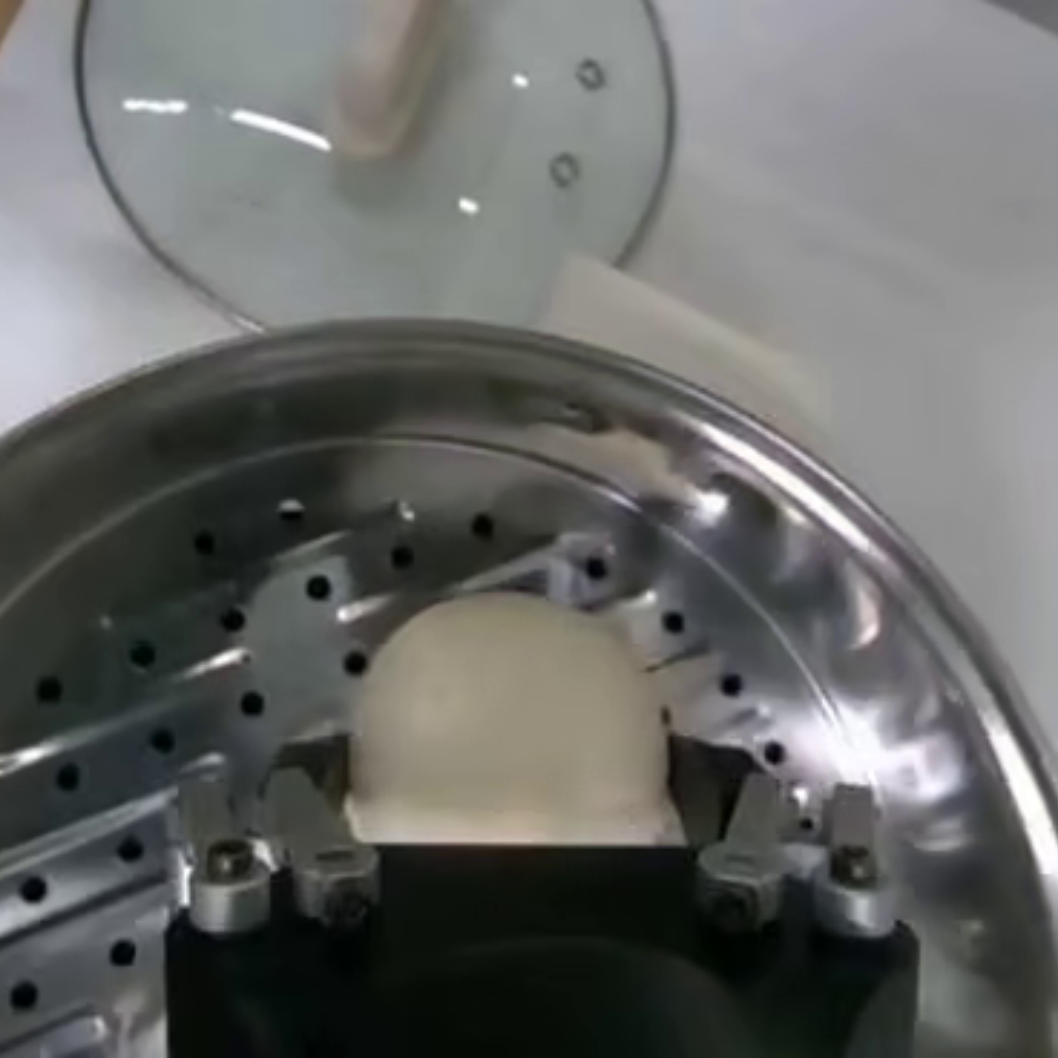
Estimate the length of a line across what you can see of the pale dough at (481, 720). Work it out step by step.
True size ~ 7.6 cm
Opposite edges: (352, 720), (665, 720)
Size in pixels = 665 - 352 = 313 px
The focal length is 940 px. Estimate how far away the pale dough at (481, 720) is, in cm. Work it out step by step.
Distance from the camera = focal length * true size / size in pixels = 940 * 7.6 / 313 = 22.8 cm
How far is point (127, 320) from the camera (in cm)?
41.2
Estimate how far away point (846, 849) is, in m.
0.156
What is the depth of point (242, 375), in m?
0.197
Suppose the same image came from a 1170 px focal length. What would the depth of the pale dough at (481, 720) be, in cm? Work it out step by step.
Distance from the camera = focal length * true size / size in pixels = 1170 * 7.6 / 313 = 28.4 cm
